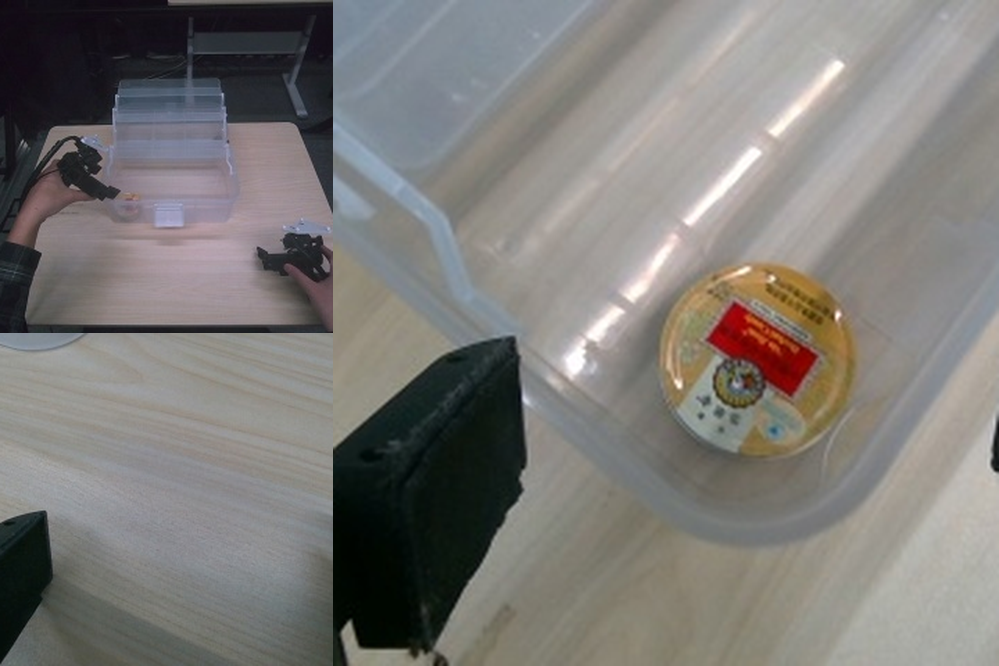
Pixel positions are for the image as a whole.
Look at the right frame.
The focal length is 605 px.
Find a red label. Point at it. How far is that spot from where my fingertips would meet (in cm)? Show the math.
Where the fingertips would meet: pixel (759, 373), depth ≈ 11.4 cm
Red label: pixel (759, 359), depth ≈ 21.2 cm
Ahead = object depth − fingertip depth = 21.2 − 11.4 = 9.8 cm
Right of the fingertips ≈ 0.8 cm
Down from the fingertips ≈ 0.2 cm
Straight-line distance = √(ahead² + right² + down²) = √(9.8² + 0.8² + 0.2²) = 9.8 cm
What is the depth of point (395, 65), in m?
0.275
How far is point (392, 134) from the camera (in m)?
0.267
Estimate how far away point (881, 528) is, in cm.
22.1
